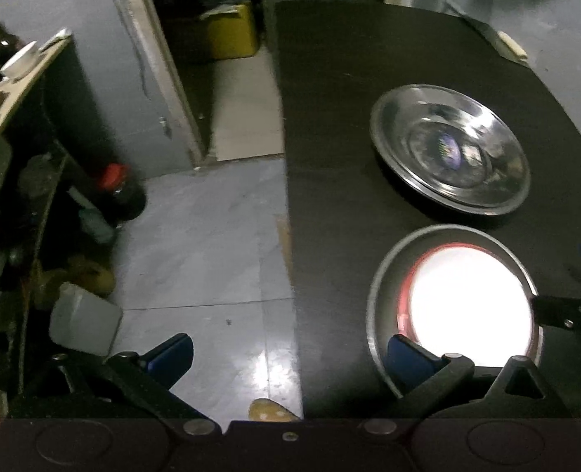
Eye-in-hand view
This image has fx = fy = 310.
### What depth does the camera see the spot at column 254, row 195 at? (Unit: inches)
47 in

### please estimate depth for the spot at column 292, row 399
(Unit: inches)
33 in

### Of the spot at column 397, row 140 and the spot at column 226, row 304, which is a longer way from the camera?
the spot at column 226, row 304

